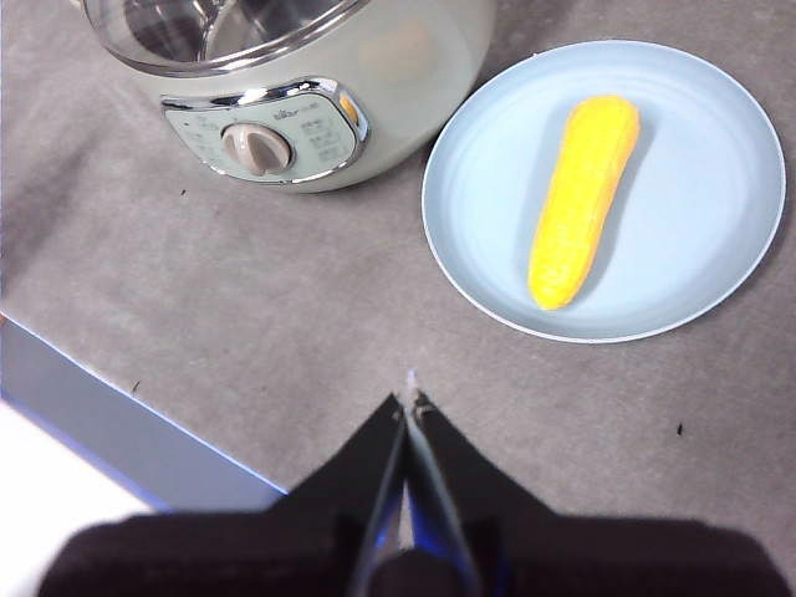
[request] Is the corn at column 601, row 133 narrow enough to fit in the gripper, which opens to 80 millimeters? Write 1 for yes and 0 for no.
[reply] 1
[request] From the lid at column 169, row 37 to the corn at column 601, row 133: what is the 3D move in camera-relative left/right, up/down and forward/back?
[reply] 272 millimeters to the right, then 84 millimeters down, then 64 millimeters back
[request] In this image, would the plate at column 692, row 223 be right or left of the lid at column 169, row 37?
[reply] Right
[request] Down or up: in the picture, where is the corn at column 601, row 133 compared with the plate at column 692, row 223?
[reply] Up
